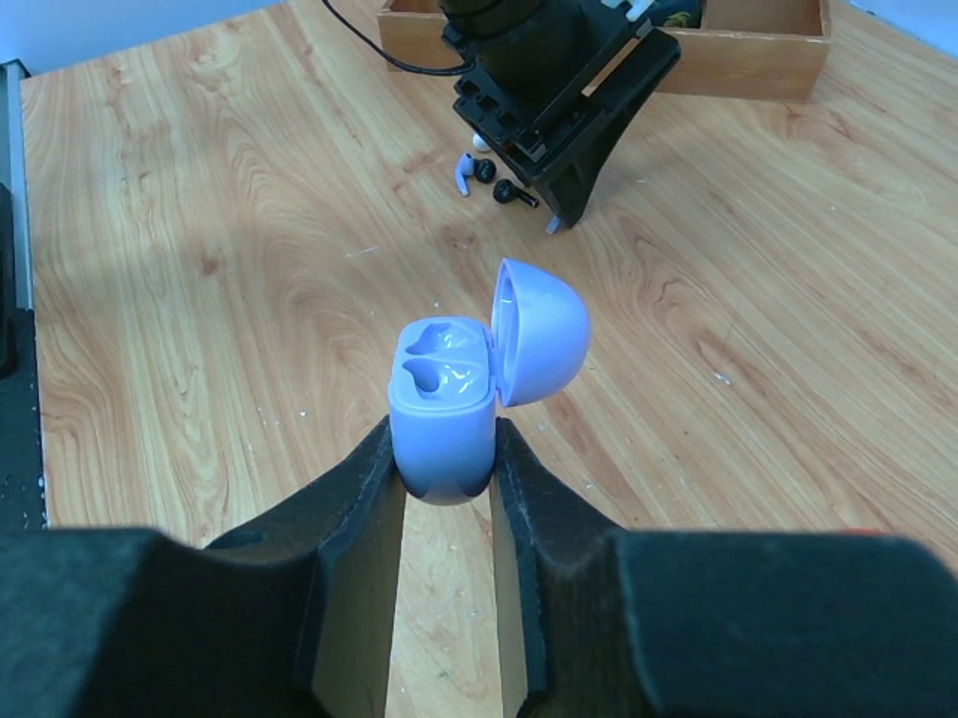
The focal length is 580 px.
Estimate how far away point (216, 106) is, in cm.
50.1
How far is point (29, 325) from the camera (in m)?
0.375
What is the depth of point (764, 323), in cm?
33.4
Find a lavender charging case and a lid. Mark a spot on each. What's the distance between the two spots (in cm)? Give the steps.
Lavender charging case: at (454, 362), depth: about 11.6 cm
Lid: at (541, 317), depth: about 10.4 cm
Gap across the image: about 1.8 cm
Depth gap = 11.6 - 10.4 = 1.2 cm
Straight-line distance = sqrt(gap across the image^2 + depth gap^2) = sqrt(1.8^2 + 1.2^2) = 2.2 cm
